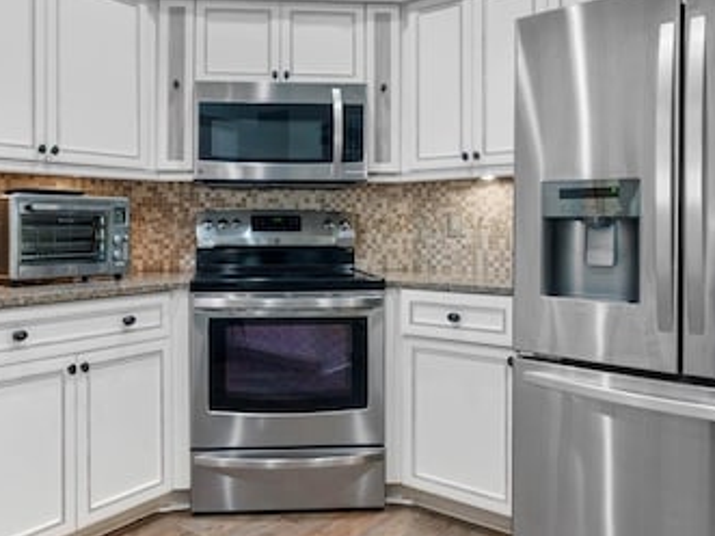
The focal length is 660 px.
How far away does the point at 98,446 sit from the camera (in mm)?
2337

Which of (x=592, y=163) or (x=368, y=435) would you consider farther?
(x=368, y=435)

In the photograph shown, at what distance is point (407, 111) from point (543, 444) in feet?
5.11

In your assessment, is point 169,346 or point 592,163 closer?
point 592,163

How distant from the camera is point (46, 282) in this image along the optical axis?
7.93 ft

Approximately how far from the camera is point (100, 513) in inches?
92.7

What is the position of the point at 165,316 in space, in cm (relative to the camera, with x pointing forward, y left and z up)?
(259, 78, -19)

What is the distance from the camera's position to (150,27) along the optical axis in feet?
9.20

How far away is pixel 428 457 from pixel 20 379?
1.60 meters

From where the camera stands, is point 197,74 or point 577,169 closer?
point 577,169

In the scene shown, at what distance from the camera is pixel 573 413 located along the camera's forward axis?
2.19 metres

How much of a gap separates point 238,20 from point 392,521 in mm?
2227

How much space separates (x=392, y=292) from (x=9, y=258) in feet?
4.90

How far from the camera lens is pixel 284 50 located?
9.64ft

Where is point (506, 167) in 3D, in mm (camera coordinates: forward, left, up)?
(2844, -598, 420)

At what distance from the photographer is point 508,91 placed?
9.26 ft

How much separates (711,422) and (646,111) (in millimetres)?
873

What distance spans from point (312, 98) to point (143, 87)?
747 mm

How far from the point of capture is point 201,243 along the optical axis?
3.03 metres

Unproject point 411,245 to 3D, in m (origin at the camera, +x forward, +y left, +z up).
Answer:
(3.41, -0.25, 0.12)

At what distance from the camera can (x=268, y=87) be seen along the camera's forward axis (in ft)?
9.46
